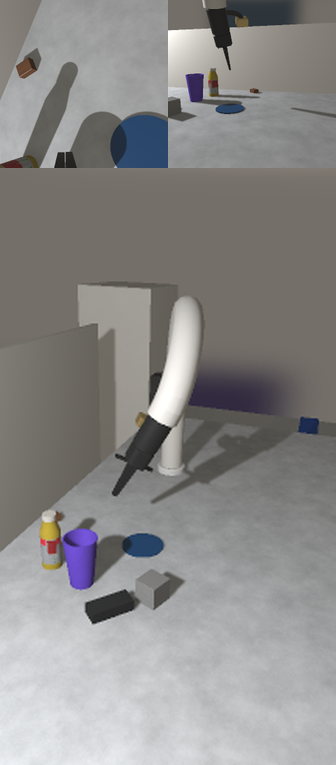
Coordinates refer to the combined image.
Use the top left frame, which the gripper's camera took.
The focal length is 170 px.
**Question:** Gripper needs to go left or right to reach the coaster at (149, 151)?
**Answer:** right

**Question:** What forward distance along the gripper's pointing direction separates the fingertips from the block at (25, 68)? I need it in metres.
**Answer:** about 0.194 m

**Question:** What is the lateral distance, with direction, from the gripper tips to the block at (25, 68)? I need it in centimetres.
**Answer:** left 7.7 cm

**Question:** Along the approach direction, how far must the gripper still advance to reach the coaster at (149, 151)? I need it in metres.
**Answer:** about 0.081 m

